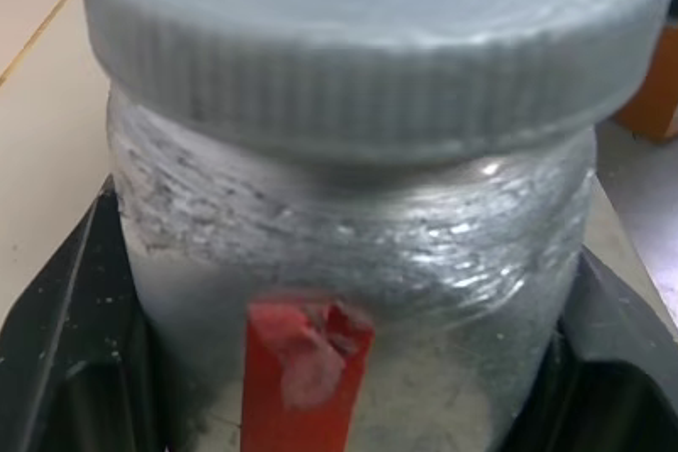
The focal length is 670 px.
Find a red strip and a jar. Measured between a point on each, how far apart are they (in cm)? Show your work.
Red strip: pixel (301, 435), depth ~ 6.0 cm
Jar: pixel (377, 198), depth ~ 5.1 cm
Gap in the image plane ~ 2.3 cm
Depth gap = 6.0 - 5.1 = 0.9 cm
Distance = sqrt(gap in the image plane**2 + depth gap**2) = sqrt(2.3**2 + 0.9**2) = 2.5 cm
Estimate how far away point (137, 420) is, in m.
0.06
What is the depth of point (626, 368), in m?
0.06
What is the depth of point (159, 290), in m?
0.06
